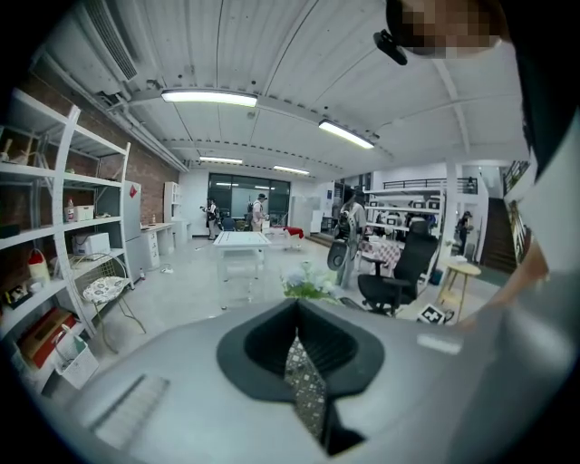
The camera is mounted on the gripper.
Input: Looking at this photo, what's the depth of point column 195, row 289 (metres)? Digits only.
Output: 1.66
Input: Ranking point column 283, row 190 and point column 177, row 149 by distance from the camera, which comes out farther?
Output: point column 283, row 190
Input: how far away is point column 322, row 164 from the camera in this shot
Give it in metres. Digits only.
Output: 4.29
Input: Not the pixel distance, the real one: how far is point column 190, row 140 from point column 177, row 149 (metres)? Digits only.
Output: 0.92
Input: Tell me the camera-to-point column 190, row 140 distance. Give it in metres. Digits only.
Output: 2.56
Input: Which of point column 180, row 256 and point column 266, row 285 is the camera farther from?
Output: point column 180, row 256
